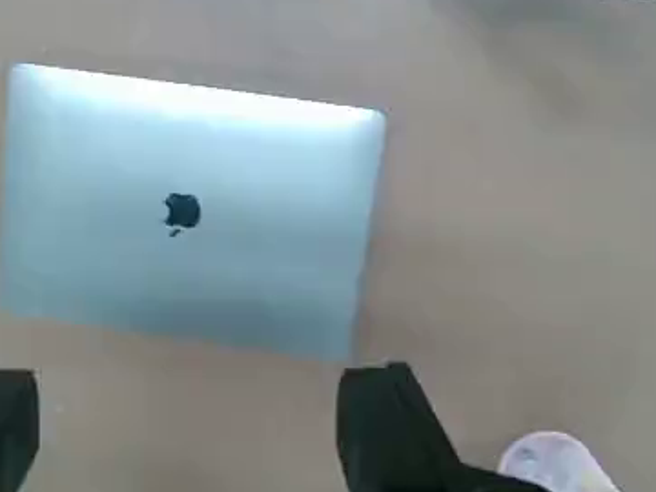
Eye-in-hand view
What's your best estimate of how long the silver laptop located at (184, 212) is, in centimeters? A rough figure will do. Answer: 31 centimeters.
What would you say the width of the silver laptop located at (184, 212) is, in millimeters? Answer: 208 millimeters.
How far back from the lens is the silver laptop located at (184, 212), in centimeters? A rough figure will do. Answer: 58 centimeters.
